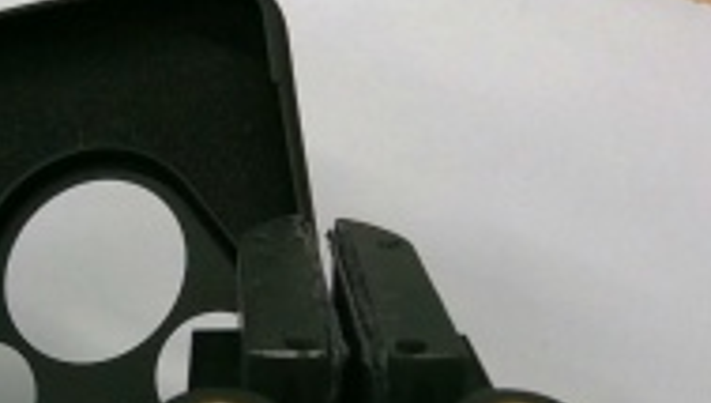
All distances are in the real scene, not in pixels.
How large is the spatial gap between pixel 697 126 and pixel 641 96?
0.020m

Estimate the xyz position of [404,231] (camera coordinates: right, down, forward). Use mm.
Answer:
(13, 9, 236)

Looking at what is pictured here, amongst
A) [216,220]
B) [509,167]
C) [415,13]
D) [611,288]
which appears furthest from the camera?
[415,13]

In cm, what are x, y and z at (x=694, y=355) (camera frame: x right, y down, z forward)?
(8.5, 4.0, 21.9)

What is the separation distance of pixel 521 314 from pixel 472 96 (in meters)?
0.088

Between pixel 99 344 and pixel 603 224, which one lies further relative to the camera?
pixel 603 224

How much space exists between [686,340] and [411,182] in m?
0.085

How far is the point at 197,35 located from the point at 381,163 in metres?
0.145

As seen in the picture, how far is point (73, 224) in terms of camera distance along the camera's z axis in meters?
0.222

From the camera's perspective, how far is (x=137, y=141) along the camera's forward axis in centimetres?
10.8

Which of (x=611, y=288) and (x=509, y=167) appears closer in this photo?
(x=611, y=288)

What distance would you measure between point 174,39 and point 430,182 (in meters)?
0.147

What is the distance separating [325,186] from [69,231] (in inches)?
2.98

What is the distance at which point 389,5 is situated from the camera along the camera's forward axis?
31.2 centimetres

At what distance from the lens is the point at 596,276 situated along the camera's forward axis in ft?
0.766

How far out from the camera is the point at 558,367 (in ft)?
0.695

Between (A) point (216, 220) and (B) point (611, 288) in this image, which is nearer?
(A) point (216, 220)

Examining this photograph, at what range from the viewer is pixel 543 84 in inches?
11.39

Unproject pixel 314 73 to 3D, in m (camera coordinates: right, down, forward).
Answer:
(-0.015, -0.043, 0.280)

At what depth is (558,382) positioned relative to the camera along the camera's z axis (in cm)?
20.8

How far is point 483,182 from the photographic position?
0.832ft

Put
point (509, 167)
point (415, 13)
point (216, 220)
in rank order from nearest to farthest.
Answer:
point (216, 220) → point (509, 167) → point (415, 13)

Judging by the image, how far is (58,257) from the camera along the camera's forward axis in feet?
0.701
